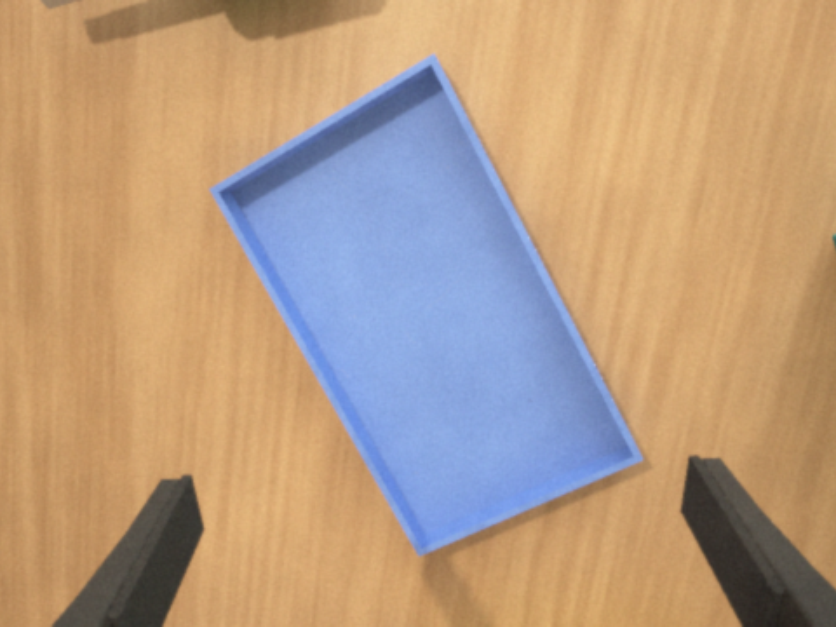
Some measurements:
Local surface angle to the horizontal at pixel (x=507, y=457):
0 degrees
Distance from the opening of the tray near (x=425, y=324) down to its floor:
0.9 cm
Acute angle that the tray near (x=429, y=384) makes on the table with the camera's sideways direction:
61 degrees
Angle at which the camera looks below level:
76 degrees
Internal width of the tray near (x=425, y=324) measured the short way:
7.6 cm
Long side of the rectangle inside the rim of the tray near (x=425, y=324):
13.3 cm
